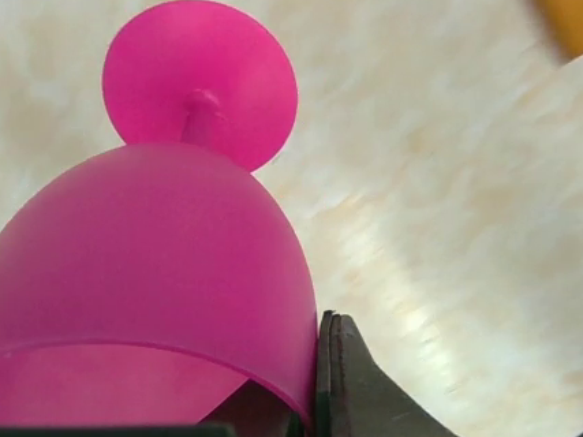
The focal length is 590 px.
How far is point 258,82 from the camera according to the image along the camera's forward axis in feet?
0.745

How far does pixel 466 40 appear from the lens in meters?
0.466

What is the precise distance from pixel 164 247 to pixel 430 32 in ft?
1.345

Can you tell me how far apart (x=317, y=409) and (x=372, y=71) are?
0.386 metres

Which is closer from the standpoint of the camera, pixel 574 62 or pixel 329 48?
pixel 329 48

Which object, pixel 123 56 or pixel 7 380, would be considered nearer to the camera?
pixel 7 380

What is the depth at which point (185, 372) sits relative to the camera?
0.141 meters

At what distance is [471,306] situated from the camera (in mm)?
454

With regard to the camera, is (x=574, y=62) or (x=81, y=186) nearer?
(x=81, y=186)

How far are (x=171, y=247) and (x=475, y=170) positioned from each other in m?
0.398

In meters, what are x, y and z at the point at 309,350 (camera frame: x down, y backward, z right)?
(0.025, -0.109, 0.003)

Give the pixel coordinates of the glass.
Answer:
(144,253)

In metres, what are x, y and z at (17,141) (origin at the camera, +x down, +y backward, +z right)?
(-0.050, -0.397, -0.179)

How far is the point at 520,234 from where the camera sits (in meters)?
0.465

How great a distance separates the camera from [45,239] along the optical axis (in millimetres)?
103

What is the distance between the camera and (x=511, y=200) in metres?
0.466

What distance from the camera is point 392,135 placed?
0.449 metres

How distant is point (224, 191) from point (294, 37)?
341 mm
